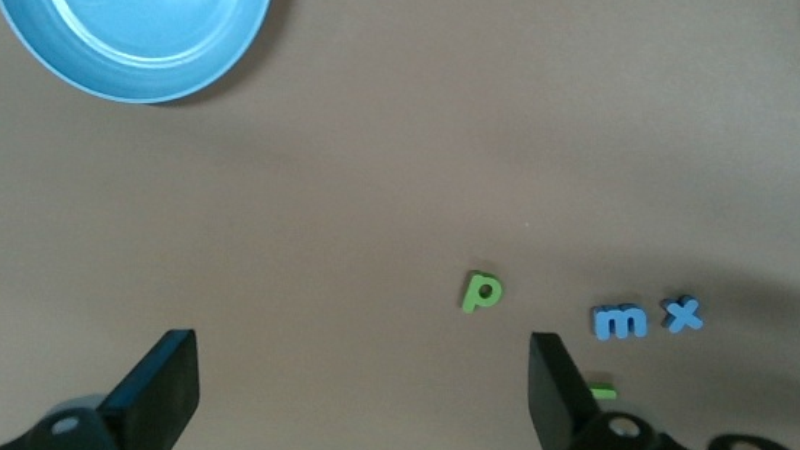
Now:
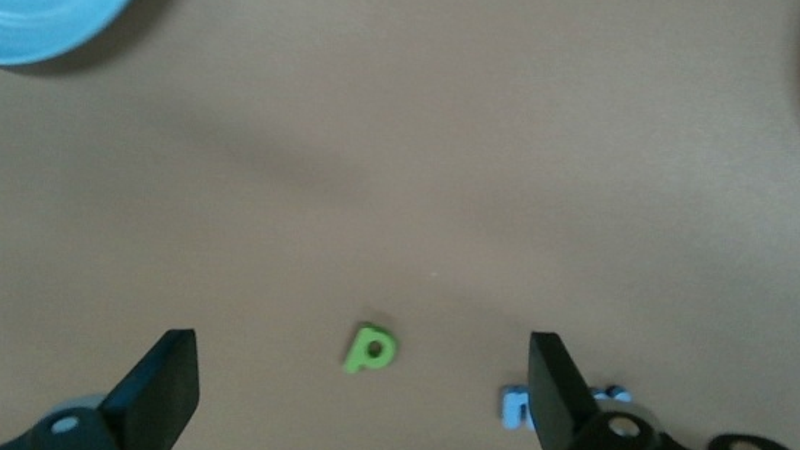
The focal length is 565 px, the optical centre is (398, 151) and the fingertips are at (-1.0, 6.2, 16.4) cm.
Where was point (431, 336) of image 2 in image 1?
[530, 274]
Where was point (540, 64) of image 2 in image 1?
[596, 41]
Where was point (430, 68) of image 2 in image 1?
[504, 56]
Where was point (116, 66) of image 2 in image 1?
[244, 89]
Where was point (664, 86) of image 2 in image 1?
[701, 46]
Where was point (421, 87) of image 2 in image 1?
[498, 73]
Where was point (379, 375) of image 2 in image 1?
[491, 311]
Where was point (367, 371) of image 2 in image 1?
[481, 309]
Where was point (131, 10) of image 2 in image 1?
[251, 42]
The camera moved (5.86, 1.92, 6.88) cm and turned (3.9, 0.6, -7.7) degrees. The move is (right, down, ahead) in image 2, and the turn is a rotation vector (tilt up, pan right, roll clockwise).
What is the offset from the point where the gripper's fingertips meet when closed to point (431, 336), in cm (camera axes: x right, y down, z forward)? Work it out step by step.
Match in image 1: (530, 274)
Lens distortion: small
With the camera's turn undone = (530, 274) rotated by (-3.9, -0.6, 7.7) degrees = (506, 331)
Shift in x = 506 - 431 = 75 px
Pixels from centre = 506 - 398 = 108 px
Depth = (focal length · move right - pixels from centre · move ahead) / shift = (565 · 5.86 - 108 · 6.88) / 75 = (3310.9 - 743.04) / 75 = 2567.86 / 75 = 34.2 cm
Right of the camera = (x - centre x) · depth / focal length = (431 - 398) · 34.2 / 565 = 2.0 cm
Down from the camera = (y - centre y) · depth / focal length = (336 - 151) · 34.2 / 565 = 11.2 cm
From the fingertips = (right, down, depth) - fingertips = (2.0, 11.2, 34.2) - (-1.0, 6.2, 16.4) = (3.0, 5.0, 17.8) cm
Would closing now pinch that exact spot? no
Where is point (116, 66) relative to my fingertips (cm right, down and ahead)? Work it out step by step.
Match in image 1: (244, 89)
Lens distortion: small
With the camera's turn undone = (244, 89) rotated by (-3.9, -0.6, 7.7) degrees = (246, 107)
Shift in x = 246 - 116 = 130 px
Pixels from centre = 246 - 398 = -152 px
Depth = (focal length · move right - pixels from centre · move ahead) / shift = (565 · 5.86 - (-152) · 6.88) / 130 = (3310.9 - (-1045.76)) / 130 = 4356.66 / 130 = 33.5 cm
Right of the camera = (x - centre x) · depth / focal length = (116 - 398) · 33.5 / 565 = -16.7 cm
Down from the camera = (y - centre y) · depth / focal length = (66 - 151) · 33.5 / 565 = -5.0 cm
From the fingertips = (right, down, depth) - fingertips = (-16.7, -5.0, 33.5) - (-1.0, 6.2, 16.4) = (-15.7, -11.2, 17.1) cm
Would closing now pinch that exact spot? no
